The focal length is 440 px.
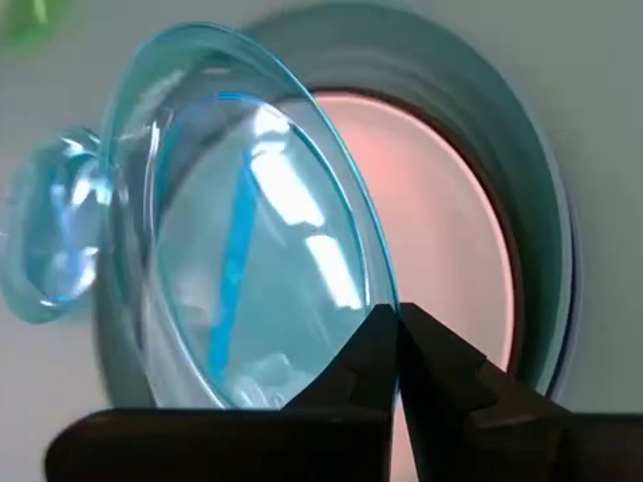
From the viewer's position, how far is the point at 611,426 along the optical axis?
0.033 m

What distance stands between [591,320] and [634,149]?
0.072 meters

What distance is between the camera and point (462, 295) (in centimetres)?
15.7

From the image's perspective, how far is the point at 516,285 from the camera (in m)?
0.148

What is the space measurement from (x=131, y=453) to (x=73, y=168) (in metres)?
0.386

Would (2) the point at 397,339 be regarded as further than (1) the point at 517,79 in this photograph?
No

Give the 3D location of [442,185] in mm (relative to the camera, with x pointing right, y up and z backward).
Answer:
(48, 22, -170)

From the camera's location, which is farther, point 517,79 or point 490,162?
point 517,79

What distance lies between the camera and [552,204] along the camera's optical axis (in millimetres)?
147

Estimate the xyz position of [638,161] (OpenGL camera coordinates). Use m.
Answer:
(0.127, 0.032, -0.165)

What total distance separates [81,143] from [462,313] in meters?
0.340

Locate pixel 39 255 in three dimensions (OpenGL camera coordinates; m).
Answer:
(-0.231, -0.012, -0.371)

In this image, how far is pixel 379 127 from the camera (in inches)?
7.45

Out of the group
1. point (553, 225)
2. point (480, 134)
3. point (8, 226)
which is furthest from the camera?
point (8, 226)

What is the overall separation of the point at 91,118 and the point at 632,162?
0.375 metres

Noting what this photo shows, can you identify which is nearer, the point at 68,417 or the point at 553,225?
the point at 553,225

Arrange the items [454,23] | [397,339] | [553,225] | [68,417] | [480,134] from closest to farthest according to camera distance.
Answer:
[397,339], [553,225], [480,134], [454,23], [68,417]

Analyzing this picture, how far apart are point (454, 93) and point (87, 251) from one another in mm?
291

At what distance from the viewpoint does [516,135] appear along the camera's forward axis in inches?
6.28

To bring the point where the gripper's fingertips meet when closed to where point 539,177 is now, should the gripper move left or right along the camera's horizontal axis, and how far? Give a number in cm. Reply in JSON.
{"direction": "right", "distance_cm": 6.1}

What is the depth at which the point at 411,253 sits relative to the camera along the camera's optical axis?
0.578ft

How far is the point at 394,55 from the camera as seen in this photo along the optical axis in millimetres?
195

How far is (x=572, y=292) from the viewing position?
16.9 cm

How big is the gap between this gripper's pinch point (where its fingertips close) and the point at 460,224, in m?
0.070

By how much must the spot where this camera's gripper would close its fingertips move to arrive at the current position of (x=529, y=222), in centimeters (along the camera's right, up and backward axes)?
(5.7, 2.7, -4.2)

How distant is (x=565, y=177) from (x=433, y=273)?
0.237 feet

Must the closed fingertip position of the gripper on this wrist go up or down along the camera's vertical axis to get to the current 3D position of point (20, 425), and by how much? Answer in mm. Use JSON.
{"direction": "down", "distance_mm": 123}
